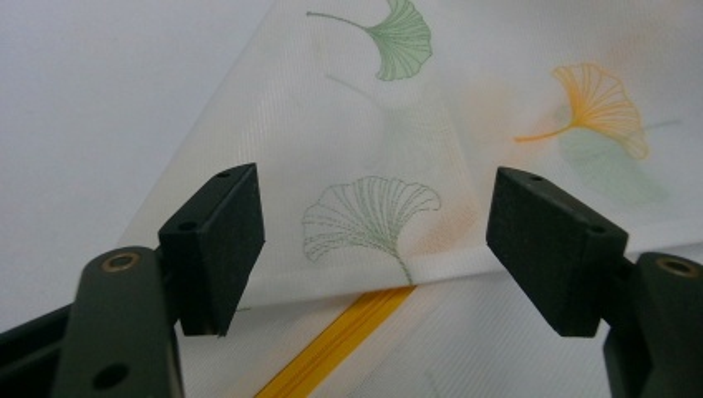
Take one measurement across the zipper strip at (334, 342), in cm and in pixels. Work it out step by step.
Physical span ≈ 1.2 cm
Edge pixels: (323, 331), (346, 355)
Span in pixels = √((346 − 323)² + (355 − 331)²) = 33 px
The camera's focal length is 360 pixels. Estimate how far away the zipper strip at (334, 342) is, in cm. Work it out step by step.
Depth = focal length × physical span ÷ span in pixels = 360 × 1.2 ÷ 33 = 13.1 cm
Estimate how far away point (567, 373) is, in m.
0.116
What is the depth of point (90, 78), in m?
0.213
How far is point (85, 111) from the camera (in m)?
0.199
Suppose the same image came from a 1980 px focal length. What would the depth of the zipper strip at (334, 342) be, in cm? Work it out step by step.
Depth = focal length × physical span ÷ span in pixels = 1980 × 1.2 ÷ 33 = 72.0 cm
